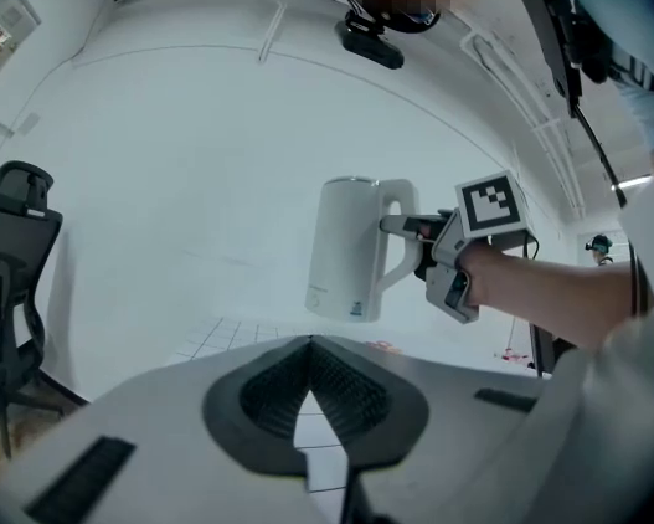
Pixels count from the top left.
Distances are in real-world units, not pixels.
How distant is the spot at pixel <207, 90> from the spot at pixel <289, 128>? Round it. 0.42 m
Say how far the spot at pixel <377, 88> is from the spot at pixel <468, 328>. Round it. 1.45 m
Say the depth of the plain white wall at <183, 179>. Round it. 0.53 m
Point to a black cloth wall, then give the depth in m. Not in the image
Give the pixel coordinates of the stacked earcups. No stacked earcups in this image
